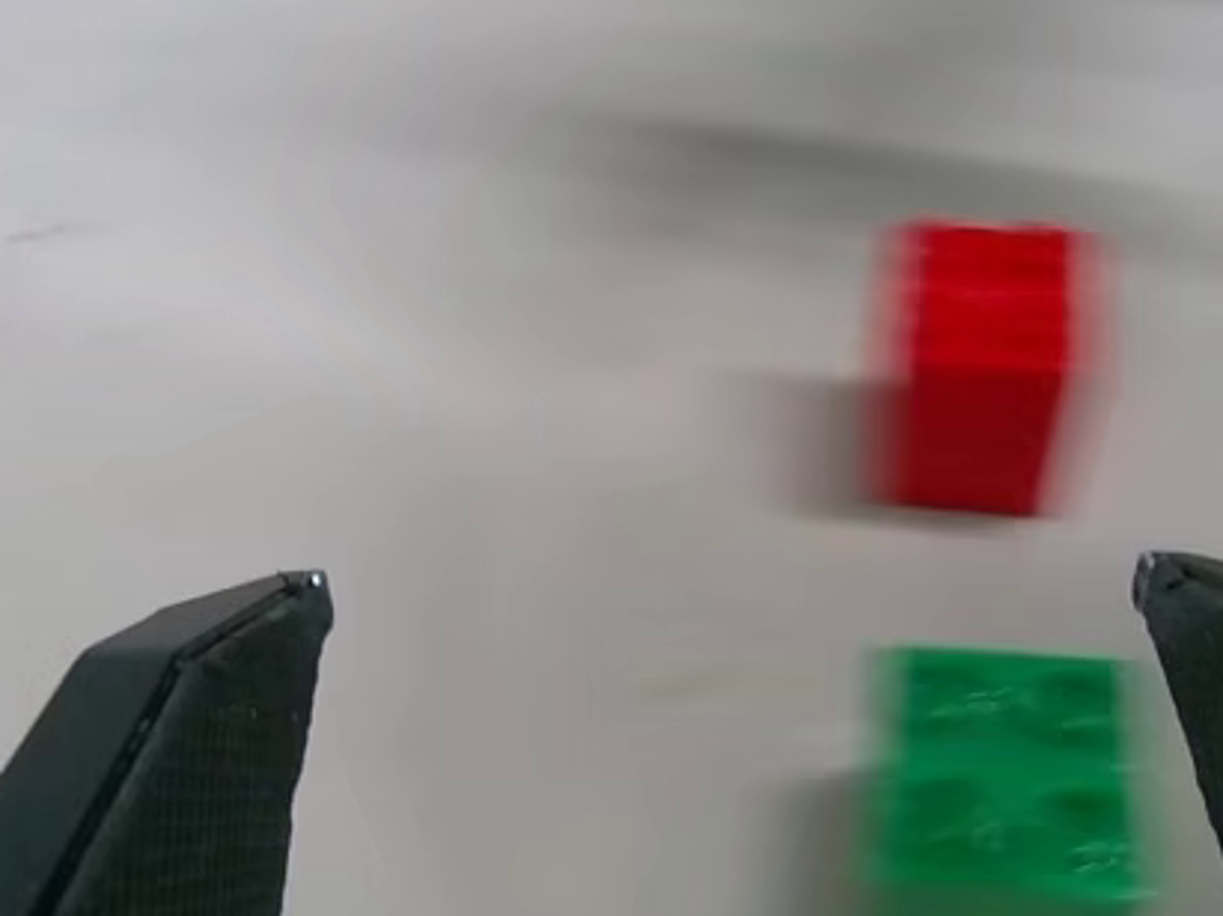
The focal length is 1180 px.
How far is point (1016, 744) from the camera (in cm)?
15.0
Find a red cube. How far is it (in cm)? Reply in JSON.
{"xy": [980, 340], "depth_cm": 19.2}
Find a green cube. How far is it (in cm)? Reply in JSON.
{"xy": [1001, 837], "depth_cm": 14.3}
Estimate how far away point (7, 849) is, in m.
0.062
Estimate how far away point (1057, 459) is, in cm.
20.6
